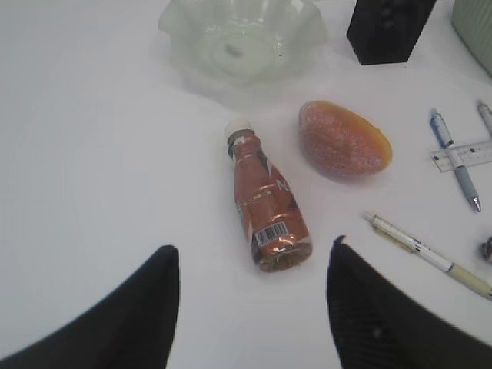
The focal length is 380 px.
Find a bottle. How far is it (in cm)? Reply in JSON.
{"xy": [275, 230], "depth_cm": 32.9}
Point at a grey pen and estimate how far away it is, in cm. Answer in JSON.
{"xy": [438, 123], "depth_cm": 47.4}
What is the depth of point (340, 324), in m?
0.106
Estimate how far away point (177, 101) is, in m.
0.480
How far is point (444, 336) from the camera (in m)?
0.071
